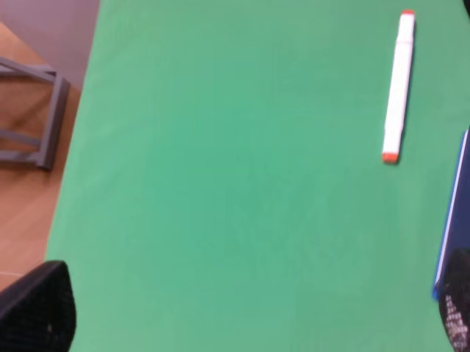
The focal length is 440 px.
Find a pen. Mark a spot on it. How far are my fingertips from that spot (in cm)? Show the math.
Where the fingertips would meet: pixel (251, 287), depth ≈ 12.4 cm
Pen: pixel (396, 85), depth ≈ 41.8 cm
Forward = object depth − fingertip depth = 41.8 − 12.4 = 29.4 cm
Right of the fingertips ≈ 14.4 cm
Down from the fingertips ≈ -11.7 cm
Straight-line distance = √(forward² + right² + down²) = √(29.4² + 14.4² + (-11.7)²) = 34.8 cm
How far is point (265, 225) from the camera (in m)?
0.411
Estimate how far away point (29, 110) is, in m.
1.813
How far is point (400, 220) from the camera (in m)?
0.397
